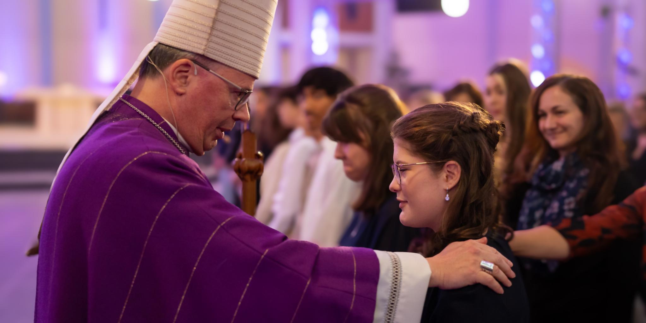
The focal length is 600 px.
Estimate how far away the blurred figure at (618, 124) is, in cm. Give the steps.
Opposite edges: (613, 103), (627, 139)
True size ~ 34.7 cm
Apparent size = sqrt((627 - 613)**2 + (139 - 103)**2) = 39 px
Depth = focal length * true size / apparent size = 600 * 34.7 / 39 = 533.8 cm
